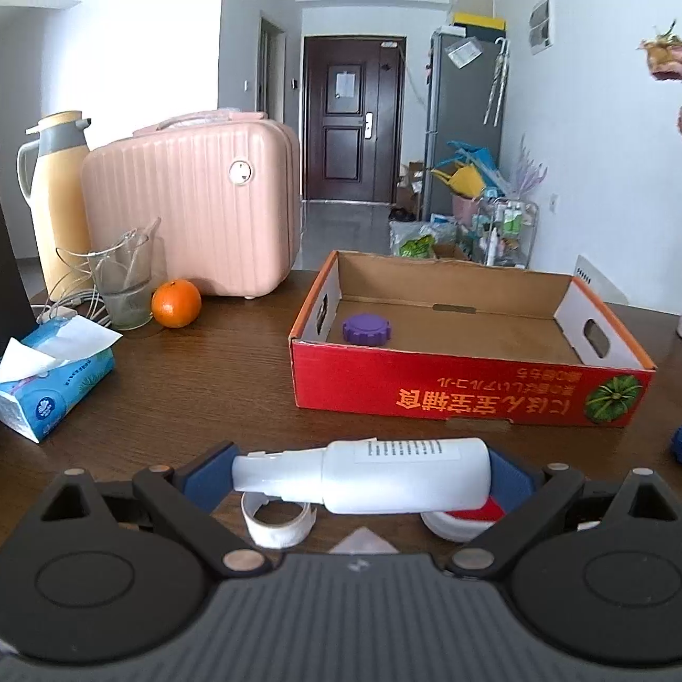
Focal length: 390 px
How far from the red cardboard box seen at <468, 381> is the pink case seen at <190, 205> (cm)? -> 38 cm.
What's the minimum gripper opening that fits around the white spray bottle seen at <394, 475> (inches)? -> 1 in.
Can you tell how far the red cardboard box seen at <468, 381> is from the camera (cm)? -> 30 cm.
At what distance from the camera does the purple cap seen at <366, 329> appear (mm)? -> 421 mm.
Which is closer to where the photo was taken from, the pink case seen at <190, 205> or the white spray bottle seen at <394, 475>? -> The white spray bottle.
